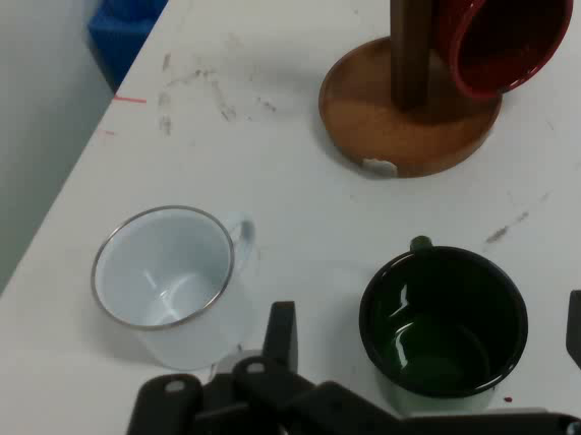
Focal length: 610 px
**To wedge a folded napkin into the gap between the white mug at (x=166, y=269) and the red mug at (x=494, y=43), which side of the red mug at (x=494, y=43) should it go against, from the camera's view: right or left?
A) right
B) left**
B

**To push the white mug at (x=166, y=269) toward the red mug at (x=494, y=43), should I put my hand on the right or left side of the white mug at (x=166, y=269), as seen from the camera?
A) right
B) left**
B

